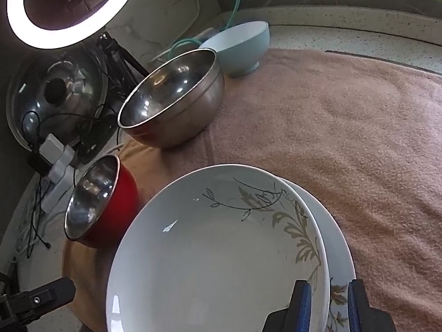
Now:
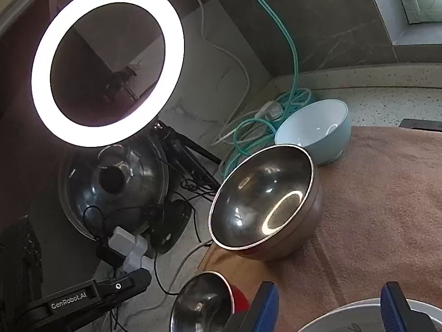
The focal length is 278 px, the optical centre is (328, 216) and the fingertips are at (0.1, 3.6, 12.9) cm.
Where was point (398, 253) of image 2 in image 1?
[276, 143]
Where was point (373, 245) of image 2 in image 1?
[255, 136]
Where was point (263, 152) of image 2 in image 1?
[181, 57]
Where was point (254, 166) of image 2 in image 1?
[170, 67]
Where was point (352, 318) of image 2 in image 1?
[207, 185]
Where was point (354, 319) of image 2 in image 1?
[210, 186]
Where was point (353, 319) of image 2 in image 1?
[209, 186]
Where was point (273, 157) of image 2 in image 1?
[188, 61]
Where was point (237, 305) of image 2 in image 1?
[119, 181]
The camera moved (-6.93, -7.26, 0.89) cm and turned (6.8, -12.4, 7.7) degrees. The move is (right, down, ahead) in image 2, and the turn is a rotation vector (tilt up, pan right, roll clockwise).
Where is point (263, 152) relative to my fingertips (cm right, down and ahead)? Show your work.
Match in image 1: (181, 57)
Lens distortion: too large to triangulate
Estimated depth: about 34.4 cm
Right of the camera: about -8.4 cm
Down from the camera: about -8.1 cm
Offset = (right, down, depth) - fingertips = (-8.4, -8.1, 34.4) - (0.1, 3.6, 12.9) = (-8.5, -11.7, 21.5) cm
Would closing now pinch that exact spot? no
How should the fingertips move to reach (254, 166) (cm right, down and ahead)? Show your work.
Match in image 1: (170, 67)
Lens distortion: too large to triangulate
Estimated depth: about 34.7 cm
Right of the camera: about -9.6 cm
Down from the camera: about -6.4 cm
Offset = (right, down, depth) - fingertips = (-9.6, -6.4, 34.7) - (0.1, 3.6, 12.9) = (-9.7, -10.0, 21.8) cm
Would closing now pinch that exact spot? no
